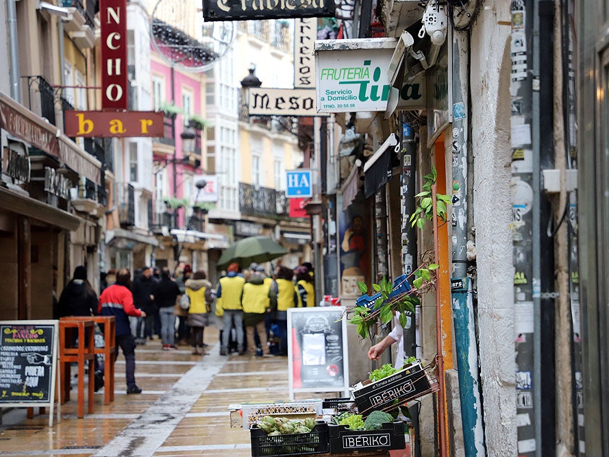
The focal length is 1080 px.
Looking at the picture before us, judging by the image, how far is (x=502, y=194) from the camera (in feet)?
20.8

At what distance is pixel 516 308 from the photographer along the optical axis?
18.9 ft

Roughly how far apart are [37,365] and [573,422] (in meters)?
8.36

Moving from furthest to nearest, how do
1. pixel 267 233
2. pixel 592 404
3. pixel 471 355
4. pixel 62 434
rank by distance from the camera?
pixel 267 233 → pixel 62 434 → pixel 471 355 → pixel 592 404

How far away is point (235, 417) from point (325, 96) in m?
3.23

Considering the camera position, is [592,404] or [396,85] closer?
[592,404]

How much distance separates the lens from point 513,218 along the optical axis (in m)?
5.83

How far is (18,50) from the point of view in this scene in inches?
731

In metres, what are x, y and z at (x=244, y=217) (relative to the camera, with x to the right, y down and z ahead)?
(-3.32, -0.61, 60.24)

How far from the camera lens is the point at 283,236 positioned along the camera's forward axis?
64.4 m

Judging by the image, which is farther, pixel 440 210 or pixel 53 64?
pixel 53 64

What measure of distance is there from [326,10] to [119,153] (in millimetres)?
26825

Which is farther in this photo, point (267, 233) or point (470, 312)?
point (267, 233)

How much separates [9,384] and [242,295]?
32.7ft

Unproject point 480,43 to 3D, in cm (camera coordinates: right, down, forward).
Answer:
(109, -115, 672)

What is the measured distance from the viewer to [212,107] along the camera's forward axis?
56.8 meters

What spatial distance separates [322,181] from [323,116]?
3146 millimetres

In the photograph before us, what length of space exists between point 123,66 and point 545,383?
537 inches

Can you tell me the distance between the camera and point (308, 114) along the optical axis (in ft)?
62.9

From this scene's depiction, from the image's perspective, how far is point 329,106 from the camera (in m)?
9.64

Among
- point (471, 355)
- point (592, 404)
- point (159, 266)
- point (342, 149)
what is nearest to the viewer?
point (592, 404)

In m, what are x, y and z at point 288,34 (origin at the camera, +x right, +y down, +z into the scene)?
(-0.93, -11.43, 63.74)

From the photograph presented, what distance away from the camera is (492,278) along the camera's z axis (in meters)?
6.34
